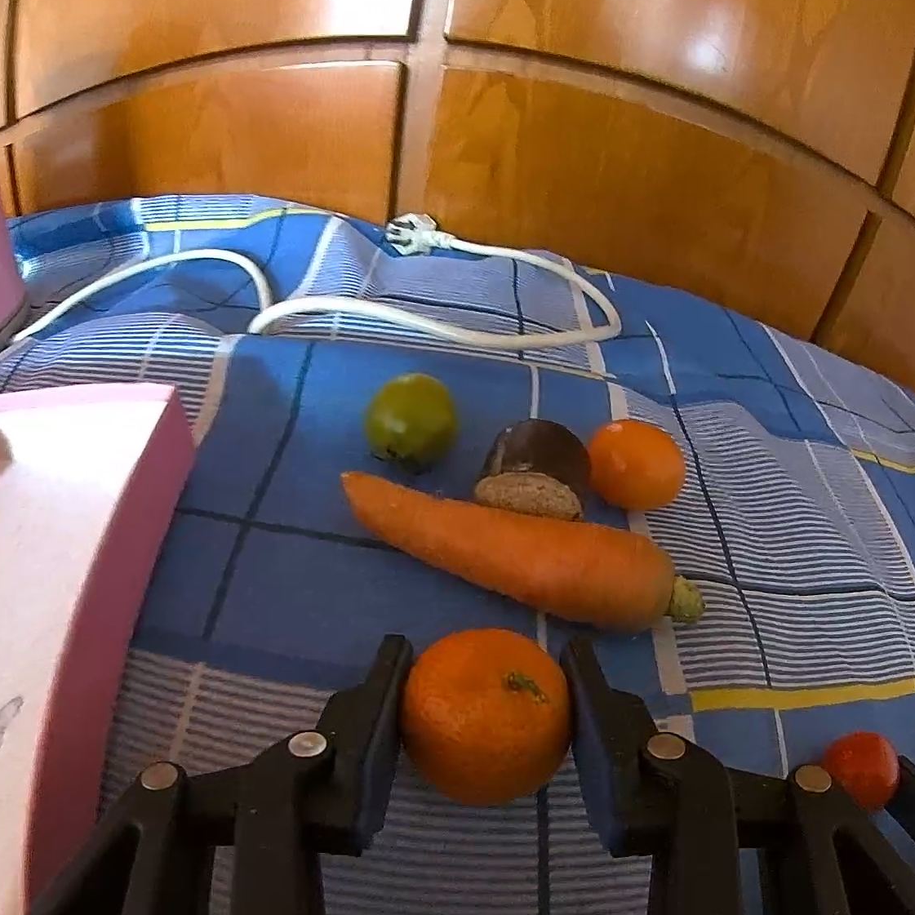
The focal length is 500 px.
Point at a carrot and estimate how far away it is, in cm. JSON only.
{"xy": [585, 573], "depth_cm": 13.5}
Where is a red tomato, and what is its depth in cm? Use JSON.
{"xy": [862, 761], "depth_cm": 11.0}
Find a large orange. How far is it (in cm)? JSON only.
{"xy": [486, 702], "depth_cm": 9.2}
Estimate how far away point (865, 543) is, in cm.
19.9
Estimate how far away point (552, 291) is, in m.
0.28
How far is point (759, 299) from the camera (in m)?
0.36
